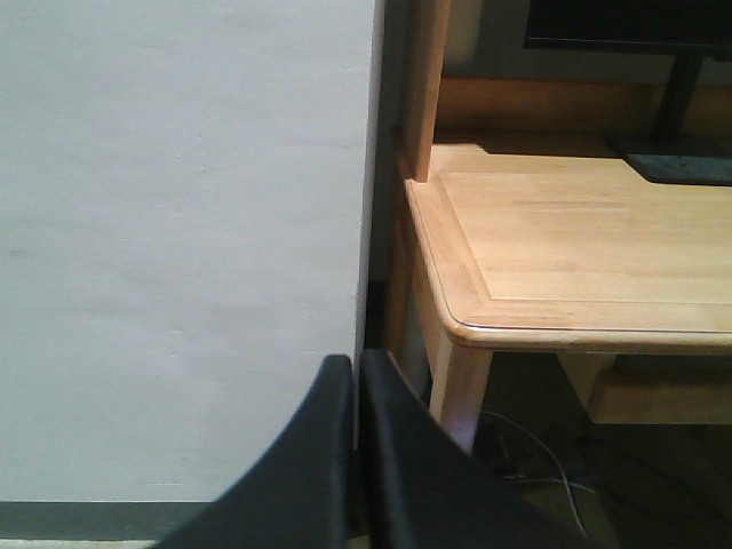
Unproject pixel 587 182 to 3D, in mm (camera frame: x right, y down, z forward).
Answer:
(303, -89, 739)

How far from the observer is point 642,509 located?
1.175 m

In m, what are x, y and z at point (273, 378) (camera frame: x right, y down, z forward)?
(-0.113, 0.182, 0.811)

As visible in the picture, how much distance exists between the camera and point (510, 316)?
1.586 ft

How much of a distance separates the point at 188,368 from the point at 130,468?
23.0 cm

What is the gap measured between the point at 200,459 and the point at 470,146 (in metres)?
0.615

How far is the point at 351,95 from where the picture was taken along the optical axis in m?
0.630

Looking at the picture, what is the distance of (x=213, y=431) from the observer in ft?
2.763

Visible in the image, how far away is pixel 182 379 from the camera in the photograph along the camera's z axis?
782mm

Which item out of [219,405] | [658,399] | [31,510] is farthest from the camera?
[31,510]

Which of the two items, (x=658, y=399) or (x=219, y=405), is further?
(x=219, y=405)

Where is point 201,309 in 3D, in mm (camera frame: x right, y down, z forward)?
(-193, 75, 725)

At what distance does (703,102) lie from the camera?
891 mm

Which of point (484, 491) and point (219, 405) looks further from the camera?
point (219, 405)

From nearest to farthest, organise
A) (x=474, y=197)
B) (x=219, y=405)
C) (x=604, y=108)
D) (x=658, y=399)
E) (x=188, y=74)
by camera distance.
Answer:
(x=658, y=399), (x=188, y=74), (x=474, y=197), (x=219, y=405), (x=604, y=108)

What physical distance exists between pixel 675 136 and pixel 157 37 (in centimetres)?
74.1

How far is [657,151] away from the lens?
2.717 feet

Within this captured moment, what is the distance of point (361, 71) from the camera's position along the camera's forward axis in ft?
2.044

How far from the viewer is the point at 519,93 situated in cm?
88.2

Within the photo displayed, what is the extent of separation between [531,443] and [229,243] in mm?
912

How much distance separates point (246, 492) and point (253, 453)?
2.840ft

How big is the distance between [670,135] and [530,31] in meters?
0.353

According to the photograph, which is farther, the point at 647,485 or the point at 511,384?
the point at 511,384
